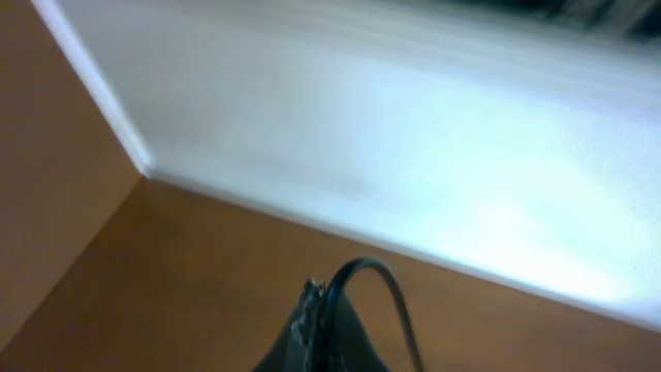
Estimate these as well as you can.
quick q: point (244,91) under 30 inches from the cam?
Yep
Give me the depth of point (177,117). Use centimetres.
51.2 centimetres
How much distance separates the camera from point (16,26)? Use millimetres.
385 millimetres
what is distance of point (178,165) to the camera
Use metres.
0.628 metres
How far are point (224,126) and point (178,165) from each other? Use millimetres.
193 millimetres
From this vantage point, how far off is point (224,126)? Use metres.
0.495 metres
